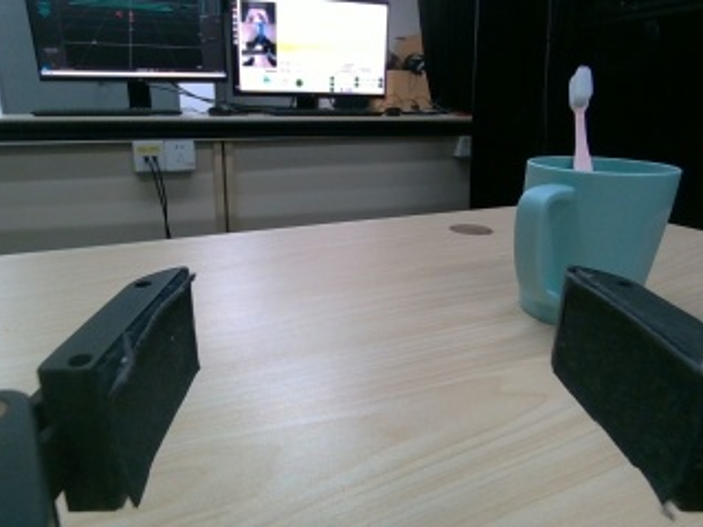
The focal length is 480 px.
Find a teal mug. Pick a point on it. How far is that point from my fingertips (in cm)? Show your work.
Where the fingertips would meet: pixel (371, 291), depth ≈ 11.2 cm
Teal mug: pixel (594, 214), depth ≈ 27.0 cm
Ahead = object depth − fingertip depth = 27.0 − 11.2 = 15.8 cm
Right of the fingertips ≈ 14.2 cm
Down from the fingertips ≈ -3.4 cm
Total distance = √(ahead² + right² + down²) = √(15.8² + 14.2² + (-3.4)²) = 21.5 cm
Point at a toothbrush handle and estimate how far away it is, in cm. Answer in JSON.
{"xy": [581, 154], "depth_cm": 32.9}
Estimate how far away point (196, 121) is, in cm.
109.1
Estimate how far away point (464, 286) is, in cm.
37.1
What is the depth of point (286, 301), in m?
0.340
